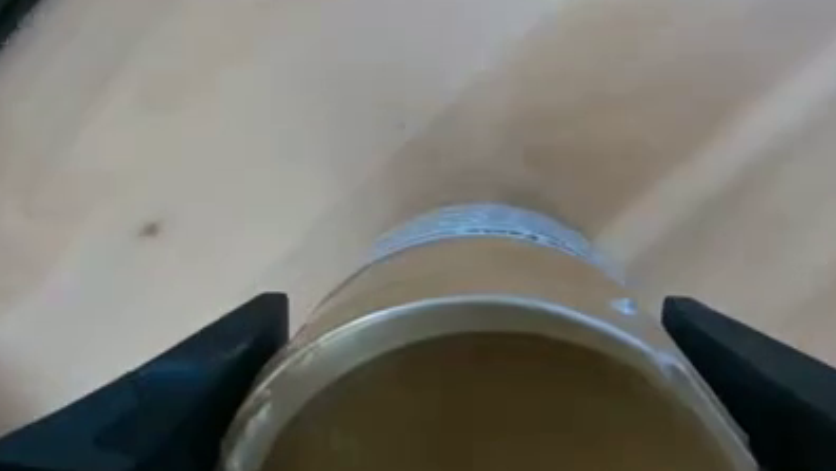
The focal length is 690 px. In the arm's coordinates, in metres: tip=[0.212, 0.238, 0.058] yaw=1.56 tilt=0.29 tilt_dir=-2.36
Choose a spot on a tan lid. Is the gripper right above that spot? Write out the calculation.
Tan lid: pixel (484, 438)
Where the gripper would land: (474, 331)
Offset right in the image ~ 0.004 m
Offset up in the image ~ -0.004 m
Image right, in the arm's axes = (cos(yaw), sin(yaw)) = (cos(1.56), sin(1.56)) = (0.011, 1.000)
Image up, in the arm's axes = (-sin(yaw), cos(yaw)) = (-1.000, 0.011)
Move = offset right * image right + offset up * image up = 0.004 * (0.011, 1.000) + (-0.004) * (-1.000, 0.011) = (0.004, 0.004) m
Target = tip + move = (0.212, 0.238) + (0.004, 0.004) = (0.216, 0.242) m
Distance to move = sqrt(0.004**2 + 0.004**2) = 0.006 m
Lined up (within 0.02 m)? 0.006 < 0.02, so yes
